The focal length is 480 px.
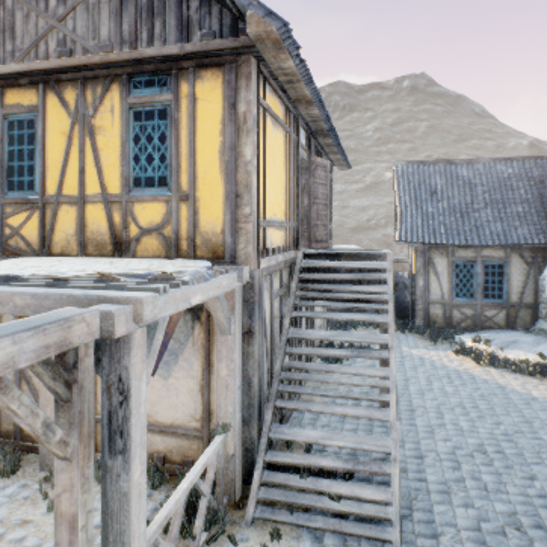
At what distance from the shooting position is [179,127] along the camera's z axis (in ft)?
21.7

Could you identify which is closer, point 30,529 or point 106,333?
point 106,333

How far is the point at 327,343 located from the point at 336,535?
831 cm

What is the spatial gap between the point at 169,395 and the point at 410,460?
382 cm

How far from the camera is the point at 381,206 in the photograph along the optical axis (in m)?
65.6

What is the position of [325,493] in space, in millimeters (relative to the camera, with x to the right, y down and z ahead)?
(598, 2626, 6253)

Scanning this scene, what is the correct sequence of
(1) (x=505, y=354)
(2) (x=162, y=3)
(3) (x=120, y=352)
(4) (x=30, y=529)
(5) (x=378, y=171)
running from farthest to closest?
1. (5) (x=378, y=171)
2. (1) (x=505, y=354)
3. (2) (x=162, y=3)
4. (4) (x=30, y=529)
5. (3) (x=120, y=352)

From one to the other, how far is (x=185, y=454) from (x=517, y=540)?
4171 mm

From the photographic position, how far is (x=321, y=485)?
20.9ft

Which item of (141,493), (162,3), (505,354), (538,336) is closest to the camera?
(141,493)

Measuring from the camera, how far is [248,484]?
697 cm

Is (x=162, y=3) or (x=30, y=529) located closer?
(x=30, y=529)

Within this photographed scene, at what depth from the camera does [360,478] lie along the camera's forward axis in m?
7.31

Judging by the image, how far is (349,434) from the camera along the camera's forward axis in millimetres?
6888

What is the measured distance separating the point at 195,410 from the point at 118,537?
3246 mm

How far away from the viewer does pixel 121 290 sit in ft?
13.7

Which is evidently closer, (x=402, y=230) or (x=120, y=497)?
(x=120, y=497)

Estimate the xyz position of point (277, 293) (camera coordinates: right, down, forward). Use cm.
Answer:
(3, 28, 801)

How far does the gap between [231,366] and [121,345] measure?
2.89 metres

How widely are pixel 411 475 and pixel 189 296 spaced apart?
4.73 m

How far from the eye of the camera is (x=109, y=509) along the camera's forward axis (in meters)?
3.74

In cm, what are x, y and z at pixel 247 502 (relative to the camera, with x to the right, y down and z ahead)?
(-38, 291, 657)

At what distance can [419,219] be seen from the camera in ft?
55.8
